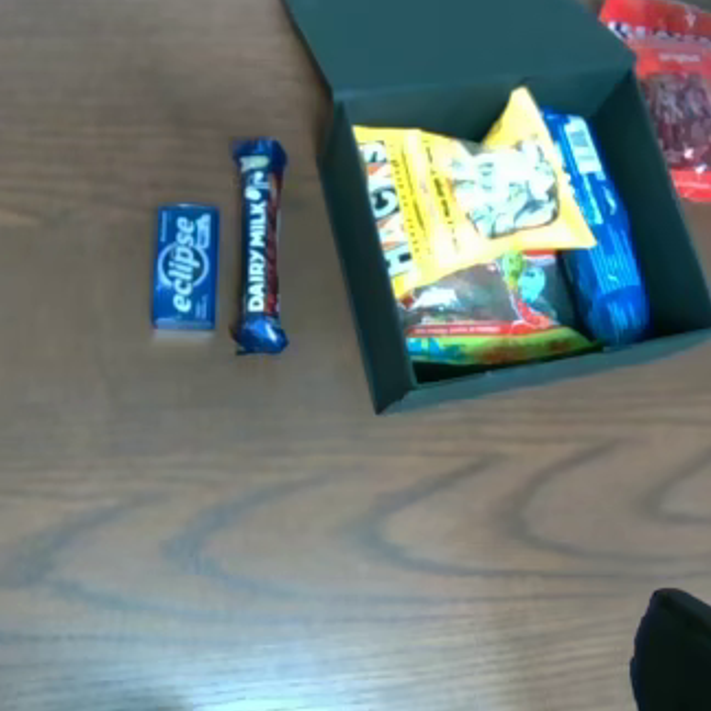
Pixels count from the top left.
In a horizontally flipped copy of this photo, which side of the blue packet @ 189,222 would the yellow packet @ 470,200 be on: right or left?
left

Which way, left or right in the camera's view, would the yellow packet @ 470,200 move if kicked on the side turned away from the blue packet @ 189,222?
left

